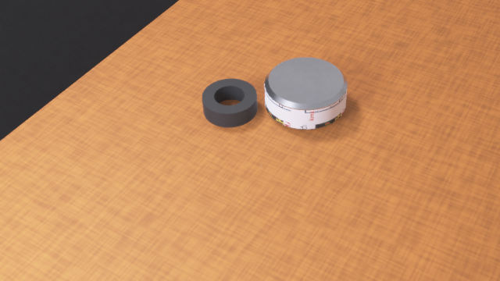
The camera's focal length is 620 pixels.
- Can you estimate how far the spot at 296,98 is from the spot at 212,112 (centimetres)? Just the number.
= 8.8
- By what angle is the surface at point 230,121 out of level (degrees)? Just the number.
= 90
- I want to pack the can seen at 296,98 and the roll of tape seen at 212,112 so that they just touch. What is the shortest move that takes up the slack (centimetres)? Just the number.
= 0.8
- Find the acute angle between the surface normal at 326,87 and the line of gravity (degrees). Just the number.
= 0
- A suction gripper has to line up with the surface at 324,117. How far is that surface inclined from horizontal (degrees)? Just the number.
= 90
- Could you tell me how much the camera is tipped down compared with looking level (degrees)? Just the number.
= 44
